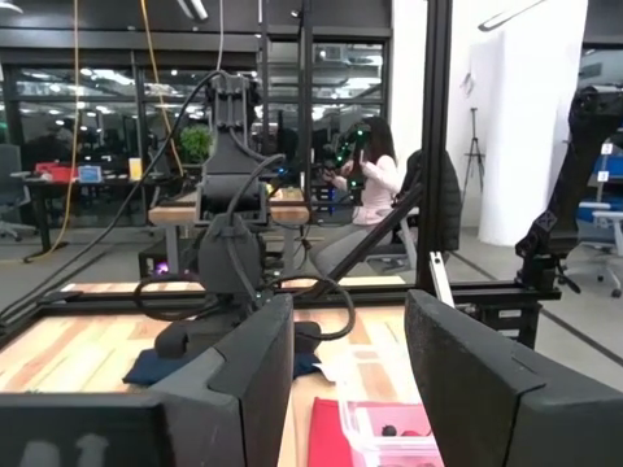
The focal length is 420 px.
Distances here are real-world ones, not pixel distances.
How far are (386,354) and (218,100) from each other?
429mm

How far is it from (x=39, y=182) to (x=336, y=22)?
3.421m

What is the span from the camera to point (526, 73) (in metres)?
3.927

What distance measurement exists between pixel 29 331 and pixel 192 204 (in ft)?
5.062

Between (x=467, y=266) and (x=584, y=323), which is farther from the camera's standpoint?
(x=467, y=266)

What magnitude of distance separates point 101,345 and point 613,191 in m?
4.484

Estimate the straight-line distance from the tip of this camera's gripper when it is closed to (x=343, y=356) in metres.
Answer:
0.534

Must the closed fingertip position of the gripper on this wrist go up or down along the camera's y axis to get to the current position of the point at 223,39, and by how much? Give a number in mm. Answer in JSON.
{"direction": "up", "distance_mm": 1887}

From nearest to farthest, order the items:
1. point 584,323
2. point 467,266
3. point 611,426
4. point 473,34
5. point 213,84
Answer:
point 611,426
point 213,84
point 584,323
point 467,266
point 473,34

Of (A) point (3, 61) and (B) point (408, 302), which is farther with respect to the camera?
(A) point (3, 61)

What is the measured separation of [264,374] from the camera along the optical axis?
70 millimetres

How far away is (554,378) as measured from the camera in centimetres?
6.2

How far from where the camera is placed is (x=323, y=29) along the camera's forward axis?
4.649 meters

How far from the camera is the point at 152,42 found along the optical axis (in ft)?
13.405

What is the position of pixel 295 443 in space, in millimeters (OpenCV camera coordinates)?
(-17, 221, 438)

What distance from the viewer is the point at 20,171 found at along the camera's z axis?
3956 mm

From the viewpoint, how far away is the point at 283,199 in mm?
2134

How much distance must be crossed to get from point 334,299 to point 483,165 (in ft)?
13.815

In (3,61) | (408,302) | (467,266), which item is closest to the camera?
(408,302)

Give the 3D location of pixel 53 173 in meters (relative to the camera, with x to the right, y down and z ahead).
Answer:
(-2.314, -0.542, 3.731)

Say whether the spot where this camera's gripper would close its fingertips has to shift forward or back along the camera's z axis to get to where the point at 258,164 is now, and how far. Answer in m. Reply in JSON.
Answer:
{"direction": "forward", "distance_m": 0.385}

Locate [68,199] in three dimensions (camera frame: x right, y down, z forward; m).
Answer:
(-2.160, -0.305, 3.689)

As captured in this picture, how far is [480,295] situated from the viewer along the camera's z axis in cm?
84.2

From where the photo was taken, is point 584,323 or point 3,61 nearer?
point 584,323

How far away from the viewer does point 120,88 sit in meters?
4.151

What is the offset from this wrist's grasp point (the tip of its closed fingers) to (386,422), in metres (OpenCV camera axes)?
(0.074, 0.191, 0.358)

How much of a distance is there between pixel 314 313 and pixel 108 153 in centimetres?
415.4
